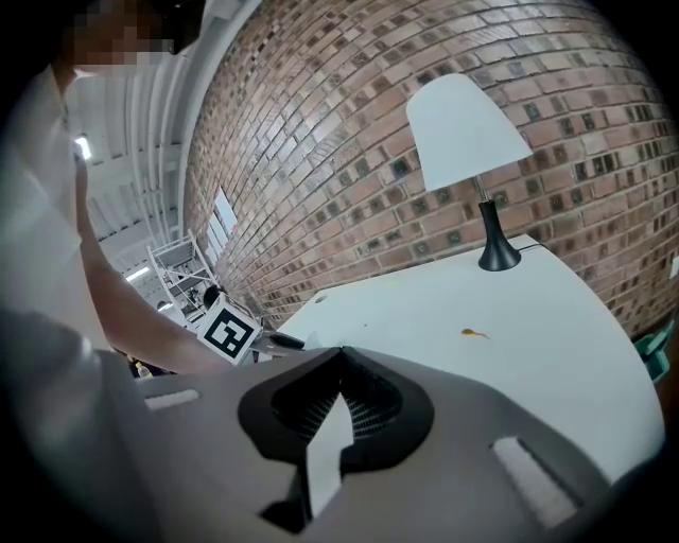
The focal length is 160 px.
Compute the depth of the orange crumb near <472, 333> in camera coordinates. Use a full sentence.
The orange crumb near <472, 333> lies at roughly 7.1 inches from the camera.

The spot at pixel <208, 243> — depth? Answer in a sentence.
The distance between the camera and the spot at pixel <208, 243> comes out to 56.8 inches.

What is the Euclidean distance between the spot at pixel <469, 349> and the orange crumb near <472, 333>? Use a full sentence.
Taking depth into account, the spot at pixel <469, 349> and the orange crumb near <472, 333> are 1.1 inches apart.

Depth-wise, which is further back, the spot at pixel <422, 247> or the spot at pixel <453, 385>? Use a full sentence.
Seen from the camera, of the spot at pixel <422, 247> and the spot at pixel <453, 385> the further one is the spot at pixel <422, 247>.

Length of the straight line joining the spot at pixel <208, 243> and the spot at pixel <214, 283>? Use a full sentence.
The spot at pixel <208, 243> and the spot at pixel <214, 283> are 23.6 inches apart.

